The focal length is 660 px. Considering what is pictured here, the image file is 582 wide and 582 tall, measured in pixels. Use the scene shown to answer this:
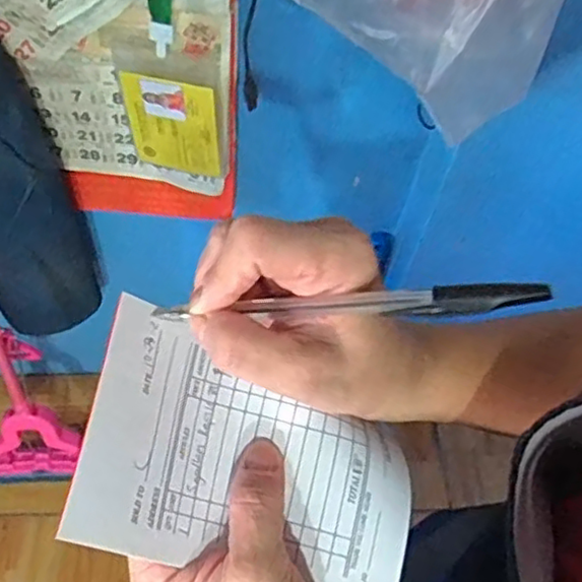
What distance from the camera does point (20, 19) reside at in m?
0.648

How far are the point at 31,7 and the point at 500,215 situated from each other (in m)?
0.703

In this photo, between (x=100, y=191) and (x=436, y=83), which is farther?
(x=100, y=191)

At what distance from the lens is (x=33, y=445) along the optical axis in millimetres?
1346

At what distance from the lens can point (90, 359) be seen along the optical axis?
4.941 feet

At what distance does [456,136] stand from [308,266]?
0.413 metres

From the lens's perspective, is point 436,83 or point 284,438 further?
point 436,83

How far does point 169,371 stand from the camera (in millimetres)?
284

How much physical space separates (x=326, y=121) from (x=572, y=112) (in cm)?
29.5

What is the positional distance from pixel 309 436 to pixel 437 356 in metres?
0.067

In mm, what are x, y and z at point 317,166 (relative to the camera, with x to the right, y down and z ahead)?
(37, -178, 948)

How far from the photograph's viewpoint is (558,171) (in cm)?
92.2

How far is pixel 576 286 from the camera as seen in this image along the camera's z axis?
1120mm

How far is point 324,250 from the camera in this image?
0.252 metres

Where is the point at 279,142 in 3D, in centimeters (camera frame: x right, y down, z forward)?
(-1.6, -20.1, 89.9)

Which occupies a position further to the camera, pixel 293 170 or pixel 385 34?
pixel 293 170

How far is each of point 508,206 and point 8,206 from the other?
69.9 cm

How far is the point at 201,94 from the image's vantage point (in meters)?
0.717

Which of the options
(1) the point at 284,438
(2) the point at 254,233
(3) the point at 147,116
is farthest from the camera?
(3) the point at 147,116

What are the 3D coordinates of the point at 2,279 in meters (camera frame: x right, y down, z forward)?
(-0.436, -0.017, 0.975)

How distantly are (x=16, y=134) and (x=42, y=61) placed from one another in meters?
0.088

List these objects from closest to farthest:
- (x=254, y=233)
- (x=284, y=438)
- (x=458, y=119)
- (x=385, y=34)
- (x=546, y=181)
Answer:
(x=254, y=233), (x=284, y=438), (x=385, y=34), (x=458, y=119), (x=546, y=181)

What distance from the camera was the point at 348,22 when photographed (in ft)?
1.798
